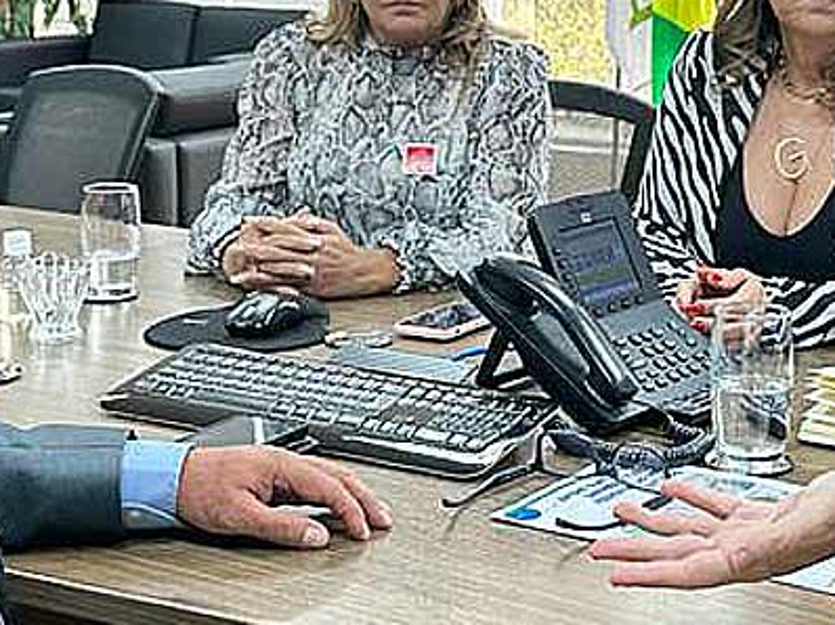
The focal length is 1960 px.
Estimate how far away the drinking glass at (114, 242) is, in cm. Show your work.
Edge pixels: (110, 180), (113, 303)
True span across the line of sight: about 16.7 cm
Span in pixels = sqrt((113 - 110)^2 + (303 - 180)^2) = 123 px
Distance from the camera = focal length * true span / span in pixels = 1960 * 16.7 / 123 = 266.1 cm
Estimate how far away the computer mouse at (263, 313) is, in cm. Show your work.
Edge pixels: (224, 316), (314, 316)
True span across the line of sight: about 10.9 cm
Span in pixels = 314 - 224 = 90 px
Distance from the camera = focal length * true span / span in pixels = 1960 * 10.9 / 90 = 237.4 cm
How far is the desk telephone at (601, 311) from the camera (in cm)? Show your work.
Edge pixels: (533, 211), (707, 425)
True span across the line of sight: about 28.7 cm
Span in pixels = sqrt((707 - 533)^2 + (425 - 211)^2) = 276 px
Distance from the camera = focal length * true span / span in pixels = 1960 * 28.7 / 276 = 203.8 cm
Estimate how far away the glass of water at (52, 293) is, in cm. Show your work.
Edge pixels: (52, 252), (52, 345)
True span across the line of sight: about 11.6 cm
Span in pixels = 345 - 252 = 93 px
Distance from the camera = focal length * true span / span in pixels = 1960 * 11.6 / 93 = 244.5 cm
